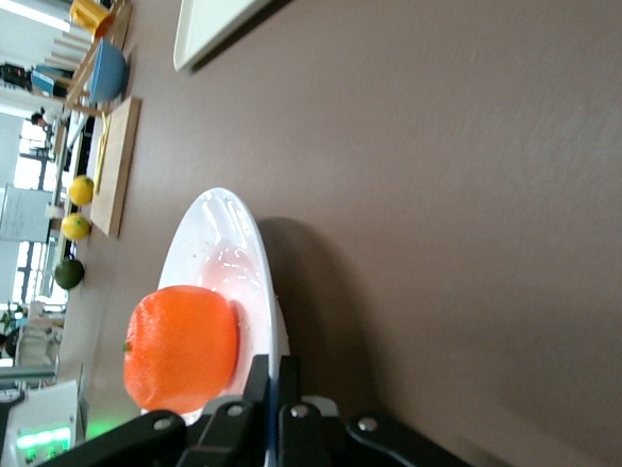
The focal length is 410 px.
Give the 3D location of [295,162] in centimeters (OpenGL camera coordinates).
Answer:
(-0.9, 4.2, -24.1)

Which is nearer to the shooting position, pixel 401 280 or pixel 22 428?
pixel 401 280

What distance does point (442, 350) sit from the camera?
14.2 cm

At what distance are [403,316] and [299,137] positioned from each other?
12.8cm

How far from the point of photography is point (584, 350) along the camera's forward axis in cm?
10.7

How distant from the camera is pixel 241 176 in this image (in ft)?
0.988

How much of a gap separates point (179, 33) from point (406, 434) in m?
0.486

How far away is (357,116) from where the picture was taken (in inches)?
7.77

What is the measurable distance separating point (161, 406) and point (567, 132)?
21.1cm

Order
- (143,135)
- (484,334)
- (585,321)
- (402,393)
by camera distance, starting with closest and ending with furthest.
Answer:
1. (585,321)
2. (484,334)
3. (402,393)
4. (143,135)

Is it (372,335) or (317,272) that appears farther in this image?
(317,272)

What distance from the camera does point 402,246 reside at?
0.537 feet

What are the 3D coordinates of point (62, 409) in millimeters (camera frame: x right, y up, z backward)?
(-447, -315, -729)

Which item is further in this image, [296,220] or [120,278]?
[120,278]

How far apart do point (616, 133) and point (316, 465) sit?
0.365 ft

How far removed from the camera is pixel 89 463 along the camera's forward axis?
0.095 m

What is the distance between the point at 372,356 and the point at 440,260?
51 mm

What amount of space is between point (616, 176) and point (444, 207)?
0.053 meters

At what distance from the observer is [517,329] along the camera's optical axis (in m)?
0.122

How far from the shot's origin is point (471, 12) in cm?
15.0

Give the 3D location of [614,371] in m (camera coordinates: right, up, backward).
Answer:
(0.074, -0.034, -0.101)

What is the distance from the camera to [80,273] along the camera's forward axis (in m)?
1.016

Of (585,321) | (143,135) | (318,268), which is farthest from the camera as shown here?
(143,135)
